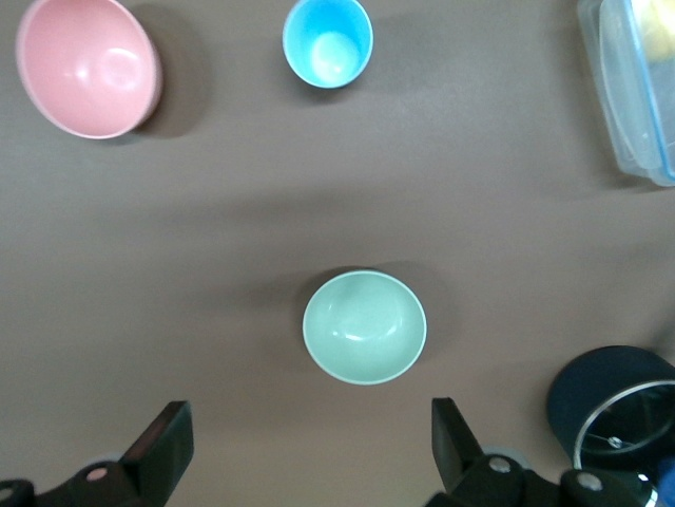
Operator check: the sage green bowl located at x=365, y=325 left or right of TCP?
right

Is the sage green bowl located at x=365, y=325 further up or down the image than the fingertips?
up

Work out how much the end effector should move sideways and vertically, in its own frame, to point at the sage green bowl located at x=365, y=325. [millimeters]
right 44, down 63

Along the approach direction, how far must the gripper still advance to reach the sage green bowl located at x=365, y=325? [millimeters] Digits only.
321

